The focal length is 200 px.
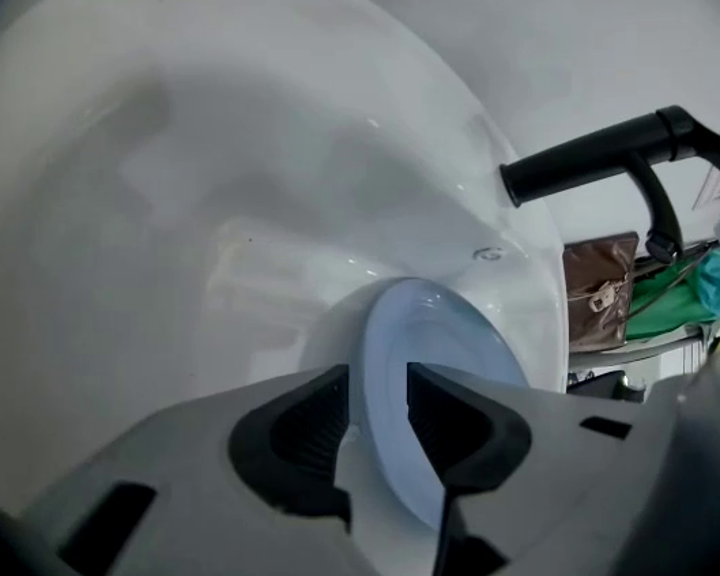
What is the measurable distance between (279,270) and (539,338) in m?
0.41

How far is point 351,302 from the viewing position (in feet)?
0.62

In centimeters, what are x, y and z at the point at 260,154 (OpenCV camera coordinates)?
(-5.4, -6.9, 9.0)

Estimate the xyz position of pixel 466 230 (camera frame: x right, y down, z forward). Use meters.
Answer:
(0.088, -0.046, 0.152)

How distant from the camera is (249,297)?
0.14m

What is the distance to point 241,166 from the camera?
0.10m

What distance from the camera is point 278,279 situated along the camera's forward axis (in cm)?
15.5

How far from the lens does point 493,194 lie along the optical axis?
138mm

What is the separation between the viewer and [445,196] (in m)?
0.12

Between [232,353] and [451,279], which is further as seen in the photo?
[451,279]

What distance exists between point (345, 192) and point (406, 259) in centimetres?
10.5

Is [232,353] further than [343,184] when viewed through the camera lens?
Yes

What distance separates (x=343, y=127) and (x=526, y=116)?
228mm

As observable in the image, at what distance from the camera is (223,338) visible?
0.436 feet

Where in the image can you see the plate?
[445,361]

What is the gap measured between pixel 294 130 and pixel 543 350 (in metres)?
0.45

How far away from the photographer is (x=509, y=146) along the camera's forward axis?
0.16 meters
